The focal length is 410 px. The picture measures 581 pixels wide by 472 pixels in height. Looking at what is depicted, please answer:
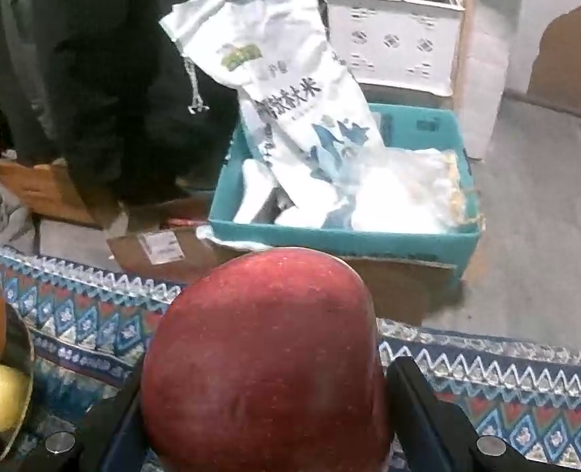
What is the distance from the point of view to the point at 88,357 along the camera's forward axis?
1.233 ft

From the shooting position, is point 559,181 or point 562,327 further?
point 559,181

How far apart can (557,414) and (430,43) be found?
0.549 metres

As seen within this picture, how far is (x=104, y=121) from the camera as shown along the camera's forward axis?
1.909ft

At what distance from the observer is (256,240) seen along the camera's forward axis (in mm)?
527

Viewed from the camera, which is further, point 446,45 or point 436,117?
point 436,117

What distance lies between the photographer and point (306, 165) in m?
0.563

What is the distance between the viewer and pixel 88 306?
417 millimetres

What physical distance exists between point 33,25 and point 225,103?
1.070 feet

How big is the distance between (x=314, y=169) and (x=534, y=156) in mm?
948

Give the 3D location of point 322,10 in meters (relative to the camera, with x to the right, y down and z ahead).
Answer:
(0.055, -0.370, 0.604)

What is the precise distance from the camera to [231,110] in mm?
617

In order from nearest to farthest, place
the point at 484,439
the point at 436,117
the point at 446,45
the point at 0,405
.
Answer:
1. the point at 484,439
2. the point at 0,405
3. the point at 446,45
4. the point at 436,117

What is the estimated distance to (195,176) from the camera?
3.060ft

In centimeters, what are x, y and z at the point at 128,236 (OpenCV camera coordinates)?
(-31.7, -0.1, 76.9)

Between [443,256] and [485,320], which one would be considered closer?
[443,256]

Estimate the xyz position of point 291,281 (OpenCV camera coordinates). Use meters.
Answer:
(0.000, 0.011, 0.096)

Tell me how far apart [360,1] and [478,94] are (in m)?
0.543

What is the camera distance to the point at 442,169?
44.4 centimetres

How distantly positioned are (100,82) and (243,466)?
597mm

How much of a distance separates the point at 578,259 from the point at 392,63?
2.289ft

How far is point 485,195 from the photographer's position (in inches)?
40.43

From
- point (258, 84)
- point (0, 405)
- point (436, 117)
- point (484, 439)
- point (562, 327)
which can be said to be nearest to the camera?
point (484, 439)
